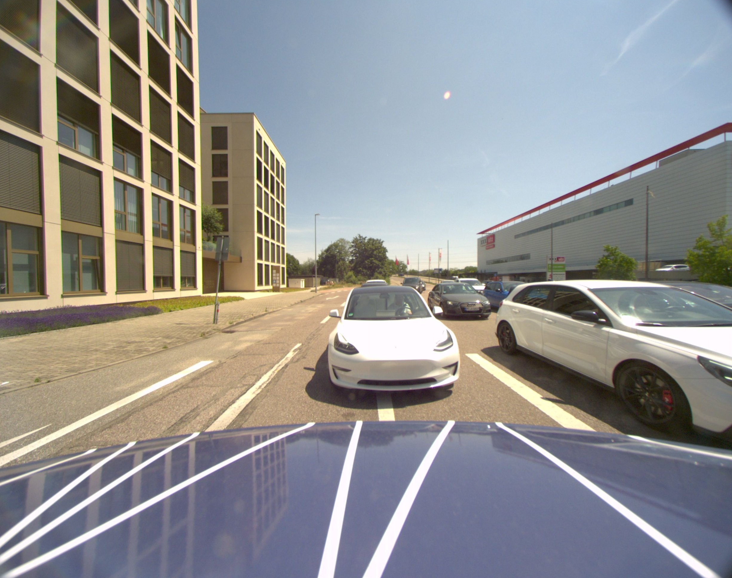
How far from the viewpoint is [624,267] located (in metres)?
37.0

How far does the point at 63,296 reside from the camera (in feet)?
40.7

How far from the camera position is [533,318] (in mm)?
4624

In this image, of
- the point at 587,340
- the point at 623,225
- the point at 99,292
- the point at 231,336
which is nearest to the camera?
the point at 587,340

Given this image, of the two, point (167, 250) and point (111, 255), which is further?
point (167, 250)

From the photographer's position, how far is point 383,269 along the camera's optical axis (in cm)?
7714

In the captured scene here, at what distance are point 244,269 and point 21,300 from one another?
2430 cm

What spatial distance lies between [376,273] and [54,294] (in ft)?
218

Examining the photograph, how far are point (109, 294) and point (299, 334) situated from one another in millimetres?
13083

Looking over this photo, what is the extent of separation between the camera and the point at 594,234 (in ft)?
267

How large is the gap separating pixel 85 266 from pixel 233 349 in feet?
43.6

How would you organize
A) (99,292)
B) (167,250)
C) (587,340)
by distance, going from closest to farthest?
(587,340), (99,292), (167,250)

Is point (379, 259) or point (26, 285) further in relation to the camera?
point (379, 259)

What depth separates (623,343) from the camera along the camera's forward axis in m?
3.05

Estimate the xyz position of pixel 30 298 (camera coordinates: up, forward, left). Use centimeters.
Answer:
(-41, 1122, 1431)

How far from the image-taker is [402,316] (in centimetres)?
506

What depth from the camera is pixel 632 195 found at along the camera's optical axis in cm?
6964

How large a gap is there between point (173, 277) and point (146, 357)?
15.8 m

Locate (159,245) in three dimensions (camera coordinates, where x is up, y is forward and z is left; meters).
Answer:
(2.97, 18.19, 14.20)

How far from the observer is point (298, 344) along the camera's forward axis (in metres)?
7.57

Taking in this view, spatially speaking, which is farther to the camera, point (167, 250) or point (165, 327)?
point (167, 250)

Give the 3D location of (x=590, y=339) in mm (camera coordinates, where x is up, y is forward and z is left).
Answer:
(-616, 3425, -2752)

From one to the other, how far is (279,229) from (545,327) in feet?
150
